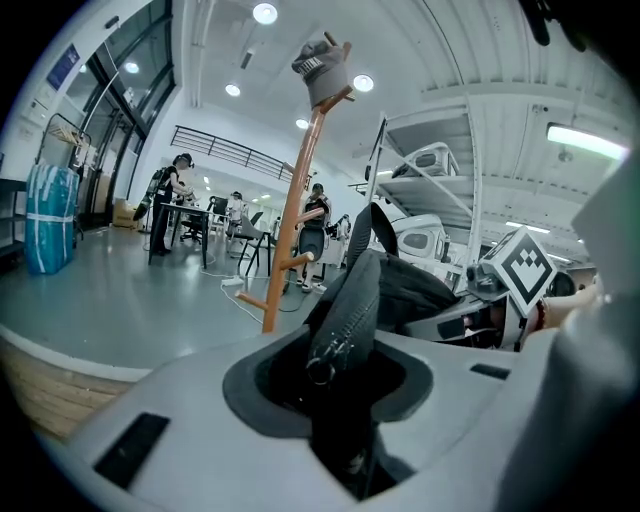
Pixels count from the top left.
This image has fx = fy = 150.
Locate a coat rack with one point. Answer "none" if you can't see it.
(294, 214)

